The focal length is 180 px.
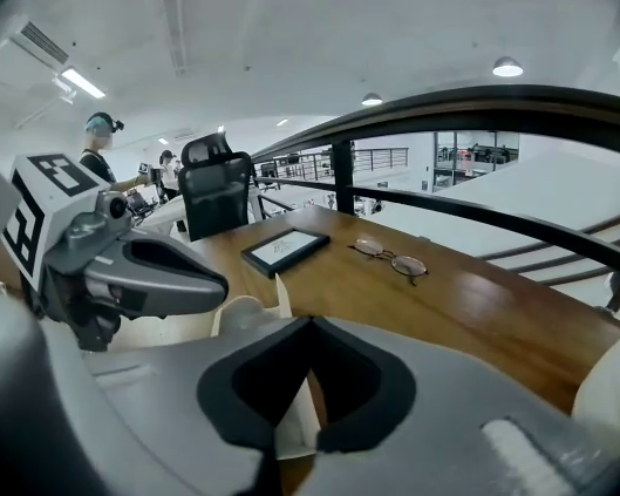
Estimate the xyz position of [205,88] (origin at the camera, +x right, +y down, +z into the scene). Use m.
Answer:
(-2.108, -3.102, 2.380)

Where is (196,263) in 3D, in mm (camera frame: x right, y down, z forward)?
(-94, 14, 133)

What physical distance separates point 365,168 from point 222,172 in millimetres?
5465

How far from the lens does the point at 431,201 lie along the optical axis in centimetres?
33.7

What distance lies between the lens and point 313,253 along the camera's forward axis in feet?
1.073

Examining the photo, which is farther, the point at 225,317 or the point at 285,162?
the point at 285,162

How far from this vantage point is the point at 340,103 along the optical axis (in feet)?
12.065

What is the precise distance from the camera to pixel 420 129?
0.283 metres

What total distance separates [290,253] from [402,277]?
0.615ft

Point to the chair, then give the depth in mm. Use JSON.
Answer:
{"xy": [217, 189], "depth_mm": 910}

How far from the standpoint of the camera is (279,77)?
270.9cm

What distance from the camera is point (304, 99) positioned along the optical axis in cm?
332.2

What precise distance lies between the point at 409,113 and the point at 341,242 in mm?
310

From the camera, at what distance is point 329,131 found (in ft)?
1.646

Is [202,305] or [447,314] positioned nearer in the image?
[202,305]

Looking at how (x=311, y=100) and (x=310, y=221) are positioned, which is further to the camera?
(x=311, y=100)

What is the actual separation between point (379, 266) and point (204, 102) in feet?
14.605

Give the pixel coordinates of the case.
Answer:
(283,310)

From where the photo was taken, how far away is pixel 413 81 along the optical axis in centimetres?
291.0
